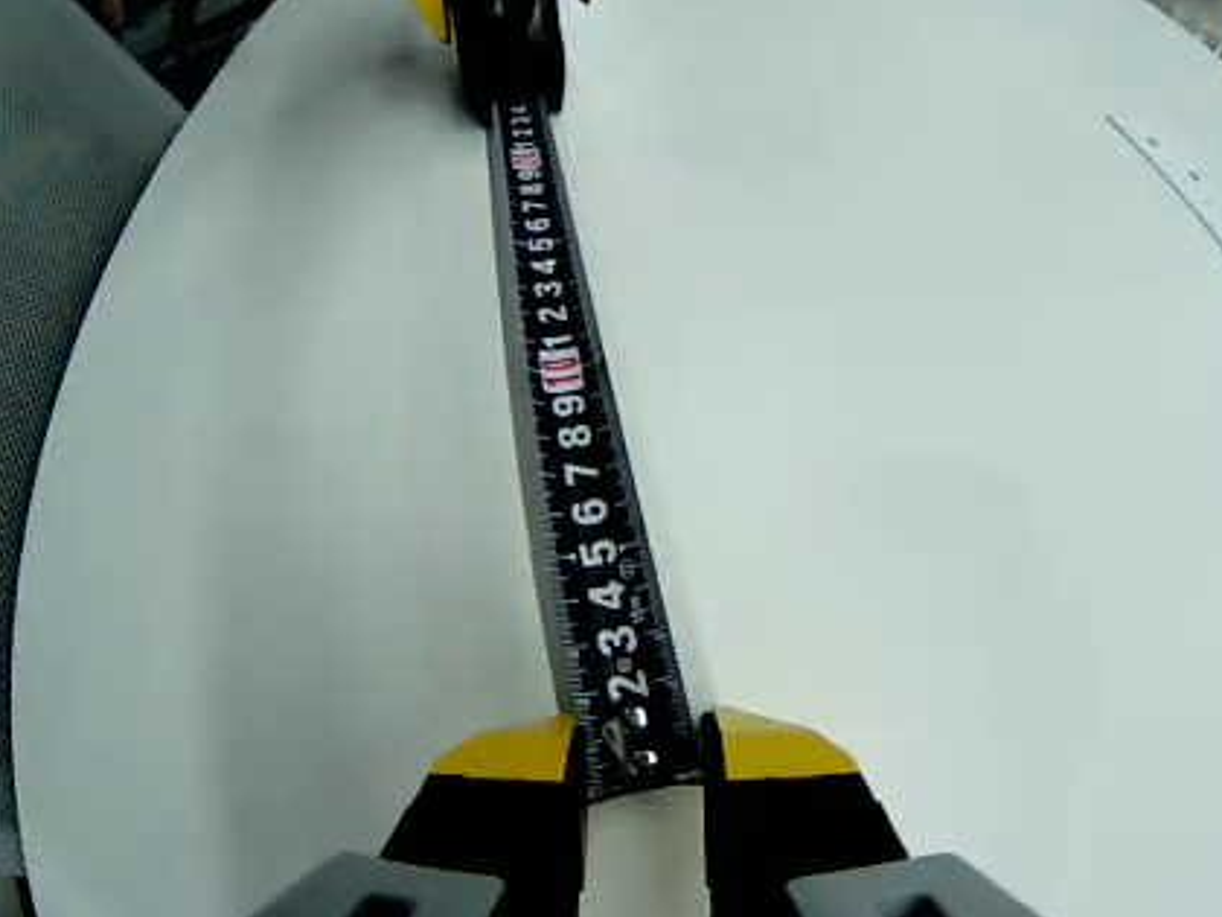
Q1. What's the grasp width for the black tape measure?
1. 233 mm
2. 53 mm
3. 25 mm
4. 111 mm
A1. 3

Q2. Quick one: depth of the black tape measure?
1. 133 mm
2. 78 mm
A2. 1

